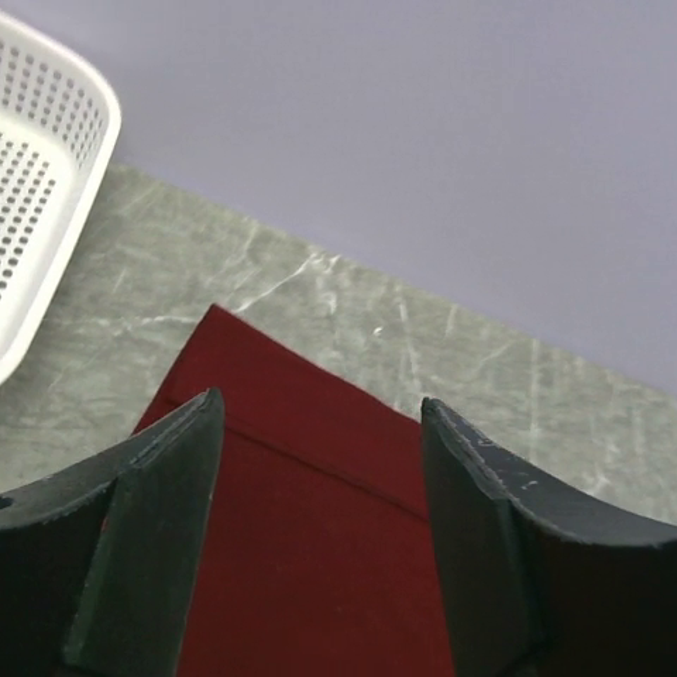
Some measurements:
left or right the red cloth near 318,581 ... Left
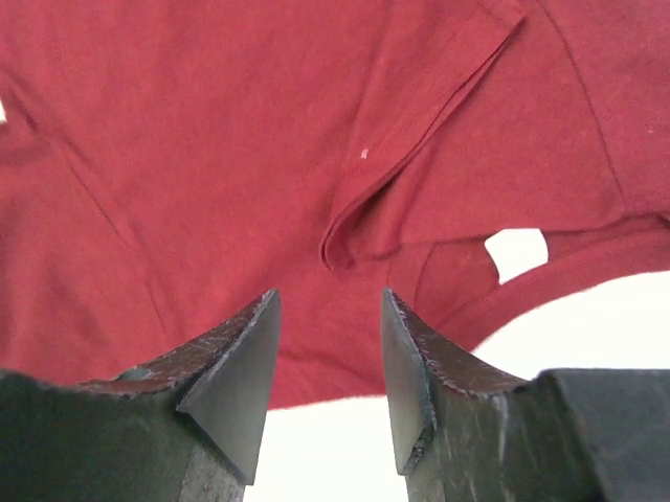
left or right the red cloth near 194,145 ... Left
